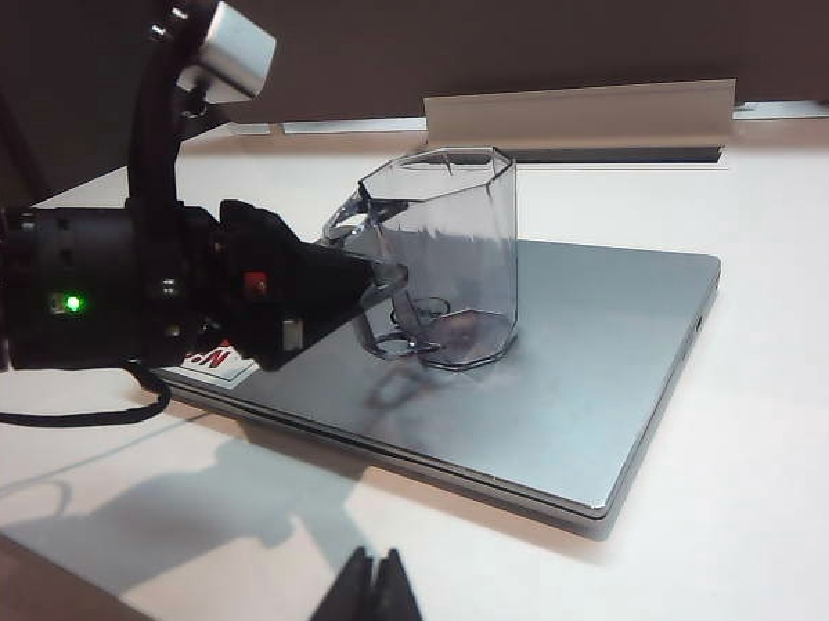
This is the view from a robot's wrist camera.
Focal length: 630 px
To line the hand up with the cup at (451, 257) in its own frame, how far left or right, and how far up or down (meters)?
right: 0.01 m, down: 0.05 m
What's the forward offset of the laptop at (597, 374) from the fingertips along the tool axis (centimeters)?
about 21 cm
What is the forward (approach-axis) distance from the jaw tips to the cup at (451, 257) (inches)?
about 8 in
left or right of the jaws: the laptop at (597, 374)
right
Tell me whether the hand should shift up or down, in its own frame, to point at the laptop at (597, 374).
down
